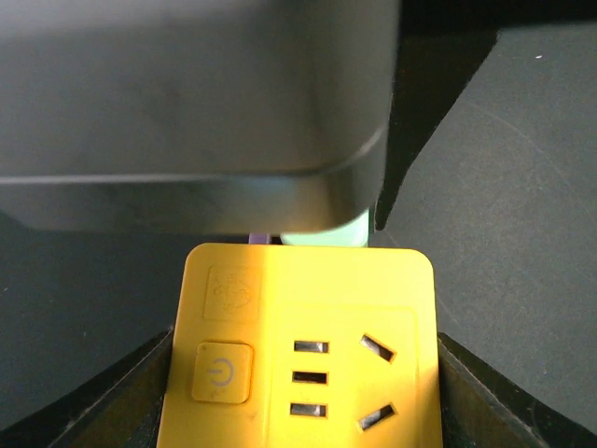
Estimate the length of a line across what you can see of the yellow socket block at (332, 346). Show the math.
True size ≈ 5.7 cm
Edge pixels: (173, 346), (436, 346)
Apparent size = 436 - 173 = 263 px
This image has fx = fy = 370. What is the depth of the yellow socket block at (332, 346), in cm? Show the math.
Depth = focal length · true size / apparent size = 370 · 5.7 / 263 = 8.0 cm
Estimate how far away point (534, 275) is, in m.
0.17
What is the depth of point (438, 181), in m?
0.19
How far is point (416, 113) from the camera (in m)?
0.09
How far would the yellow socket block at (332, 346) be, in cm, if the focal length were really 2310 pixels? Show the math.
Depth = focal length · true size / apparent size = 2310 · 5.7 / 263 = 50.1 cm
